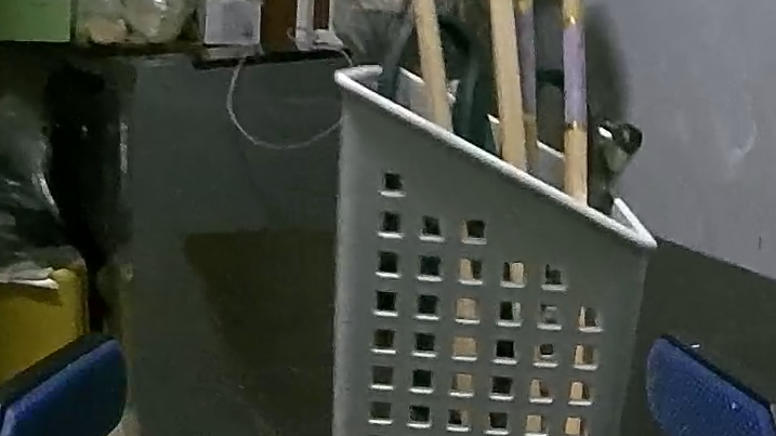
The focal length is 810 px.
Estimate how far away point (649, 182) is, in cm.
86.1
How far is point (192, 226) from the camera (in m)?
1.356
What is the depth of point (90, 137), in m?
1.852
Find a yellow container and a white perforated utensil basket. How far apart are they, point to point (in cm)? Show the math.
Yellow container: at (20, 324), depth: about 168.7 cm
White perforated utensil basket: at (488, 299), depth: about 19.0 cm
Difference across the image: about 93.8 cm
Depth difference = 168.7 - 19.0 = 149.7 cm
Total distance = sqrt(difference across the image^2 + depth difference^2) = sqrt(93.8^2 + 149.7^2) = 176.7 cm
